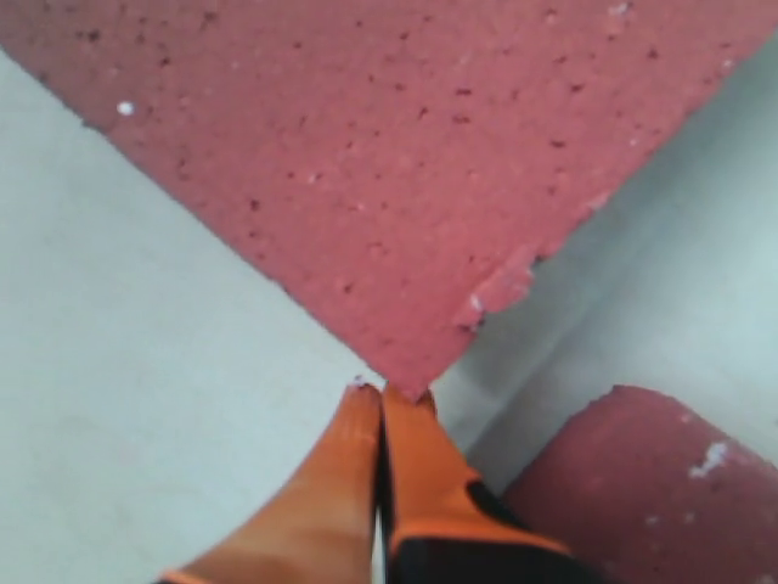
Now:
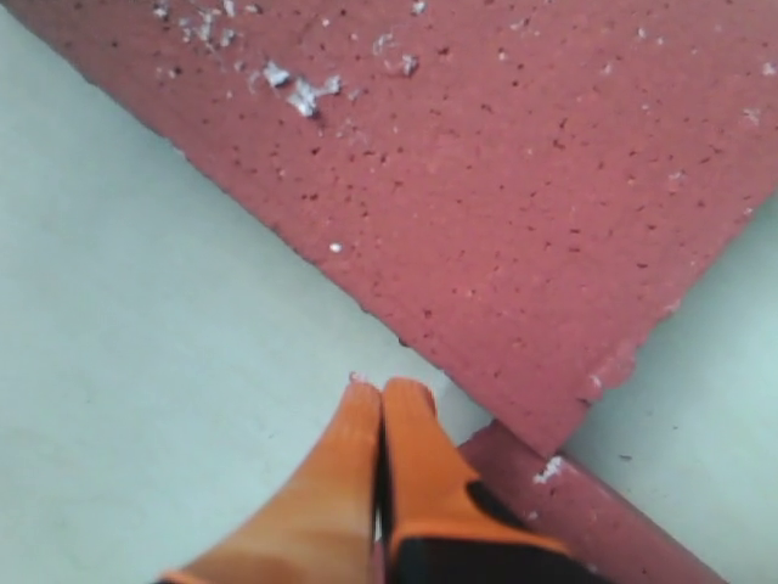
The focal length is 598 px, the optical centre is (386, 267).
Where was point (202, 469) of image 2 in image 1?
[270, 452]
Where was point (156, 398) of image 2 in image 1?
[211, 376]
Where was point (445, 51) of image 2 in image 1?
out of view
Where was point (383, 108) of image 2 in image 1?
out of view
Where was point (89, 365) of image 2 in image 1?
[133, 343]
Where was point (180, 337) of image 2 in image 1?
[231, 305]
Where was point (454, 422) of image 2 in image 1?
[564, 389]
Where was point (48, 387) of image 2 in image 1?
[91, 369]
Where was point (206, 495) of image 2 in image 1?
[277, 482]
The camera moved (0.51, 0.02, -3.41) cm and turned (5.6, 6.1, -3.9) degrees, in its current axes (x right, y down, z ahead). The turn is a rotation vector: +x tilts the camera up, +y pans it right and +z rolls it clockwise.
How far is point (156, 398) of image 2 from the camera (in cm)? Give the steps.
In image 1: (211, 376)
Lens distortion: small
Without the rotation = (211, 376) rotated by (-5.6, -6.1, 3.9) degrees = (125, 428)
Disparity in x = 125 − 156 = -31 px
Pixels from centre = 125 − 386 = -261 px
Depth = (focal length × move right − pixels from centre × move ahead) / disparity = (598 × 0.51 − (-261) × (-3.41)) / (-31) = (304.98 − 890.01) / (-31) = -585.03 / (-31) = 18.9 cm
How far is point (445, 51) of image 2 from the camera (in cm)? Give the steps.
In image 1: out of view, so can't triangulate
Depth by eye ≈ 13.6 cm
